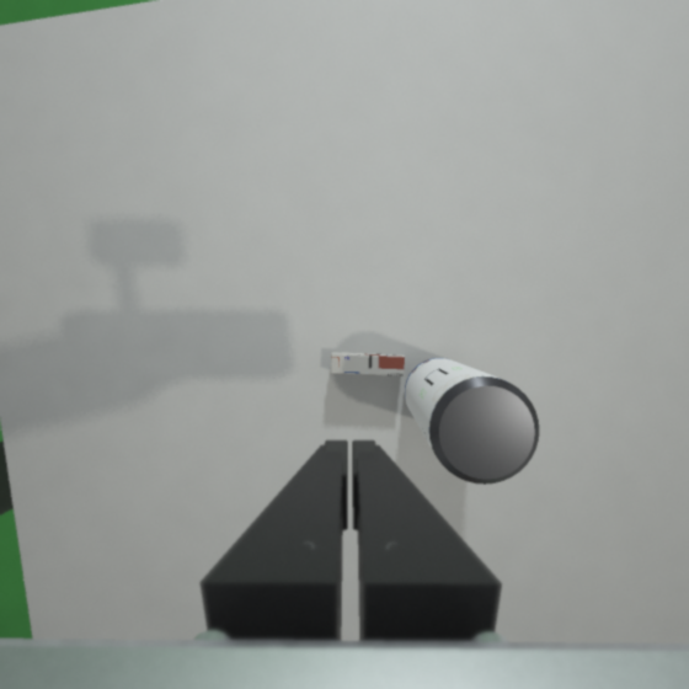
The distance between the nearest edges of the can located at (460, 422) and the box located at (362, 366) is 0.5 cm.
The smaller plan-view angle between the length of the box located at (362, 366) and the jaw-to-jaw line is 2°.
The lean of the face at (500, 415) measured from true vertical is 90°.
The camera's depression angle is 87°.
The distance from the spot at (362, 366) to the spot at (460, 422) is 12.3 cm.
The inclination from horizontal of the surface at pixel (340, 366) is 1°.
